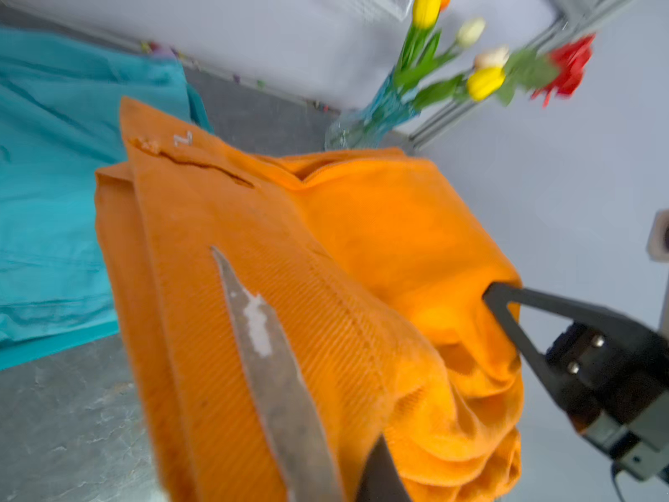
How far does the camera sit from the surface at (290, 58)?
(a) 53.9 centimeters
(b) 30.5 centimeters
Answer:
a
Am I right that the surface at (612, 35) is closer to the camera than the surface at (477, 235), or not?
(a) No
(b) Yes
Answer:
a
Does the surface at (348, 192) lie farther from the camera than the surface at (323, 90)?
(a) Yes
(b) No
Answer:
b
If you measured from the camera, would the surface at (634, 29) or the surface at (56, 380) be closer?
(a) the surface at (634, 29)
(b) the surface at (56, 380)
Answer:
b
Any idea how far the surface at (290, 58) is from the surface at (612, 35)?
(a) 97.4 centimeters
(b) 57.4 centimeters
Answer:
b
